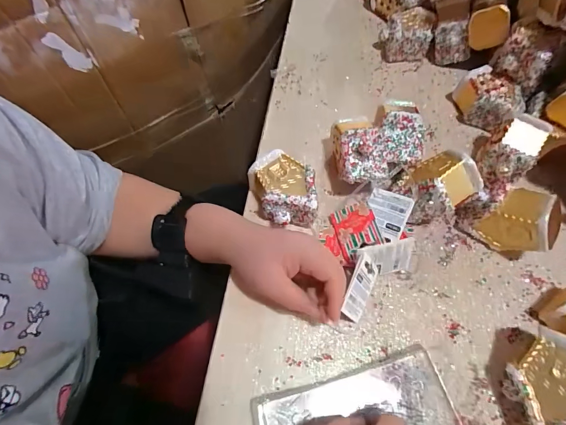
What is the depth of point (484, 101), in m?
0.42
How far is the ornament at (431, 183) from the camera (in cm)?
35.7
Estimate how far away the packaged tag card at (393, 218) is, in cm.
35.1
